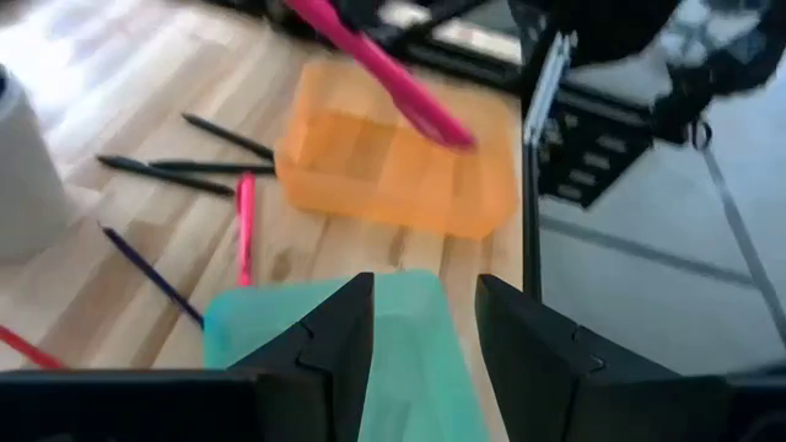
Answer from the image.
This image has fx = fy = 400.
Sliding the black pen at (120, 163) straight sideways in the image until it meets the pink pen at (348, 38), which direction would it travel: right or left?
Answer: Right
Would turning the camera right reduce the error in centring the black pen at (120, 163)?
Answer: No
